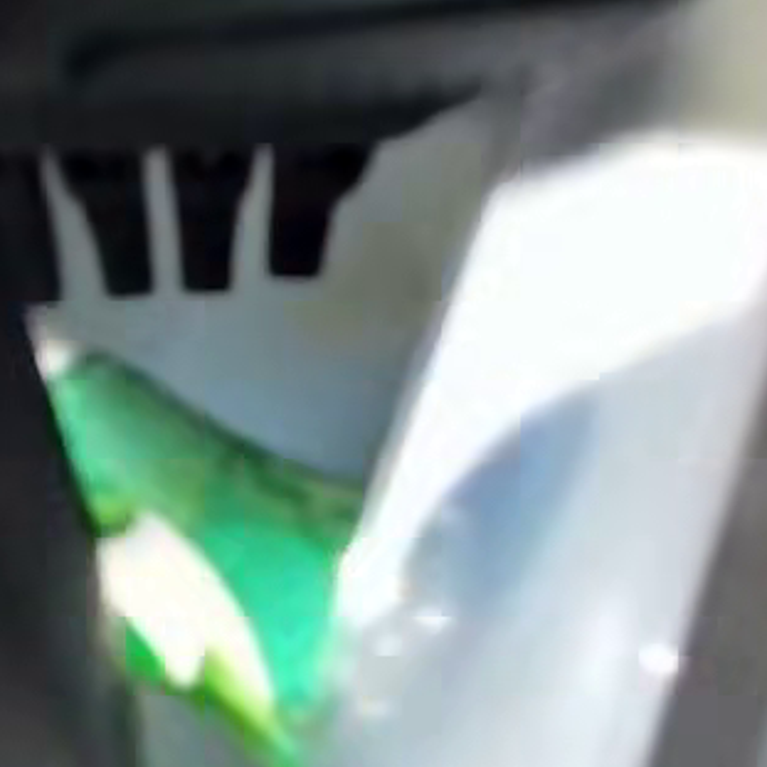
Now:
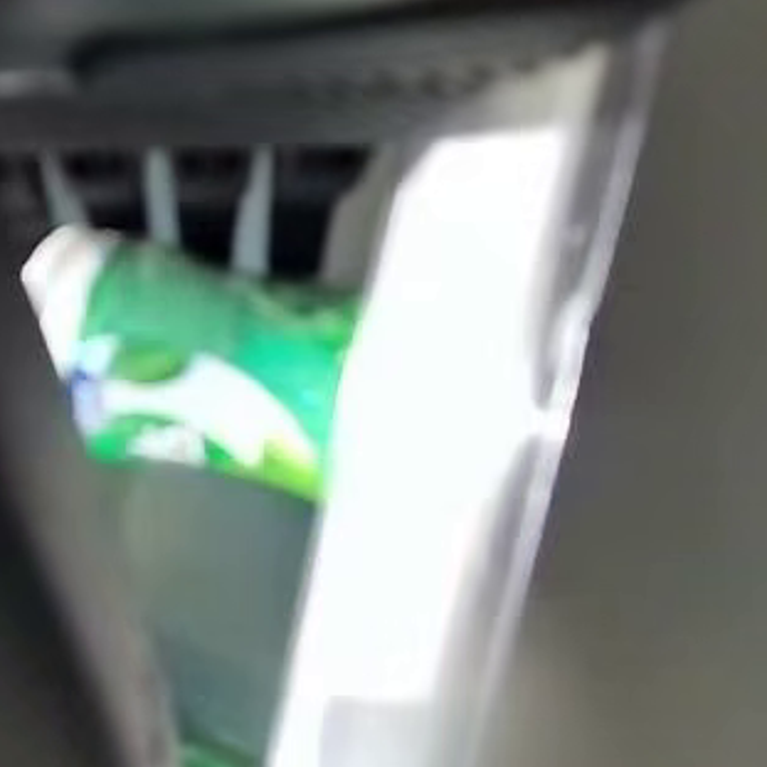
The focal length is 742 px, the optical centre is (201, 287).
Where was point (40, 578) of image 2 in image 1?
on the gripper
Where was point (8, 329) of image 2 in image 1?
on the gripper
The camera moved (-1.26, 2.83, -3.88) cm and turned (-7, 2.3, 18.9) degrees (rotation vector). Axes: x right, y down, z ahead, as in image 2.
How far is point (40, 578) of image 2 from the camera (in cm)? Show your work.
In image 1: it moves with the camera, so can't triangulate
Depth: about 6.9 cm
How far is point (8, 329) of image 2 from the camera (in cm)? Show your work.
In image 1: it moves with the camera, so can't triangulate
Depth: about 6.5 cm
